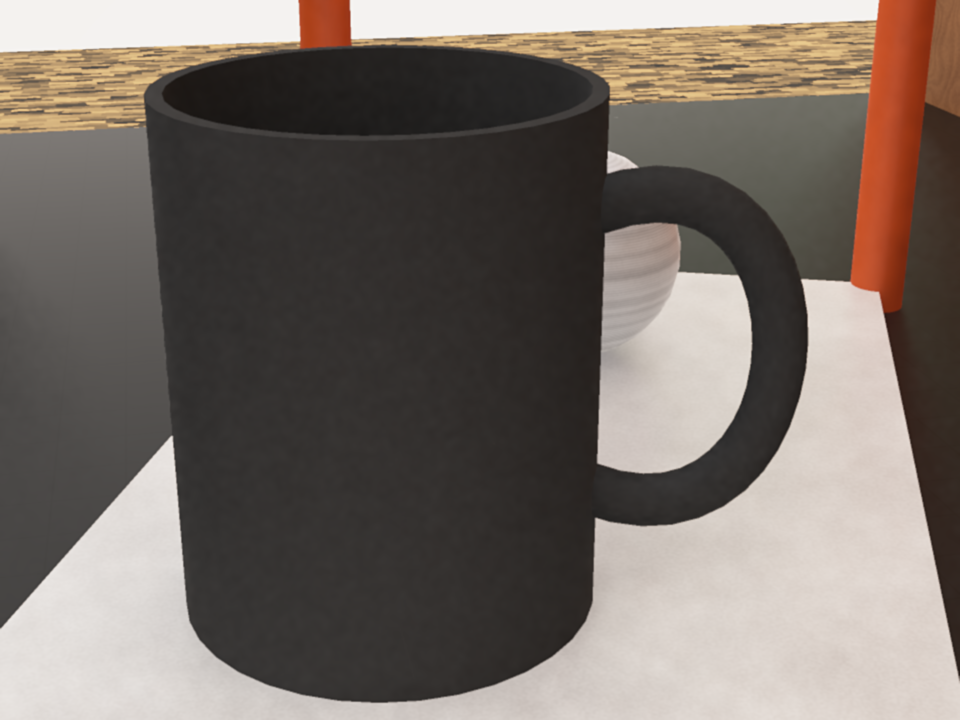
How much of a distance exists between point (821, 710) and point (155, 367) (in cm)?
22.9

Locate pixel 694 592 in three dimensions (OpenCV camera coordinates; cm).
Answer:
(4.2, 4.6, 29.4)

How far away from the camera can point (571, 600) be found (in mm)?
274

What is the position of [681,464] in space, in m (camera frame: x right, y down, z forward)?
(0.047, 0.024, 0.347)

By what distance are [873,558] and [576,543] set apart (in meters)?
0.07

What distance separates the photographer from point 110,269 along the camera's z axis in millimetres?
501

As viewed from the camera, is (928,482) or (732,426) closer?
(732,426)

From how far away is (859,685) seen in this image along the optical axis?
264 millimetres

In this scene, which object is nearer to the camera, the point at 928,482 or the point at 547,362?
the point at 547,362

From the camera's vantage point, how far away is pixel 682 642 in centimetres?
27.7

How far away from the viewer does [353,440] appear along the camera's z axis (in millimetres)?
241

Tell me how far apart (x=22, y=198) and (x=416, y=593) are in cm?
38.5

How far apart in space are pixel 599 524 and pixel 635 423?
5.4cm

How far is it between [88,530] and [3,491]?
1.69 inches

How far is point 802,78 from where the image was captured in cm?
439.7

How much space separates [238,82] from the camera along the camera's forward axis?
283 mm

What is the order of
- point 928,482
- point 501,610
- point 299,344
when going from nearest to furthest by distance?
1. point 299,344
2. point 501,610
3. point 928,482

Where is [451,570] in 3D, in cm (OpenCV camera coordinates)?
(-0.5, 3.6, 25.2)

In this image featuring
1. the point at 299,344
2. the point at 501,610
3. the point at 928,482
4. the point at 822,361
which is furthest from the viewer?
the point at 822,361

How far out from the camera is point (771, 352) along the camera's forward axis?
260 millimetres

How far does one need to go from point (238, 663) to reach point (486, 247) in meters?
0.09

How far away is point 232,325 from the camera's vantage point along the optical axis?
24.0cm
